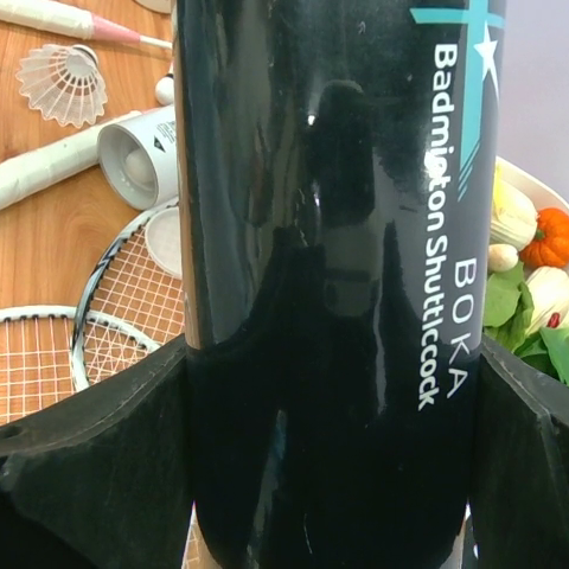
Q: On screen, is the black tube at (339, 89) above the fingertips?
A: Yes.
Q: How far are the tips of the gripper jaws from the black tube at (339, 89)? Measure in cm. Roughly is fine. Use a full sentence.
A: The gap from the gripper tips to the black tube at (339, 89) is around 9 cm.
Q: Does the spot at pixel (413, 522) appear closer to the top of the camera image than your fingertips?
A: No.
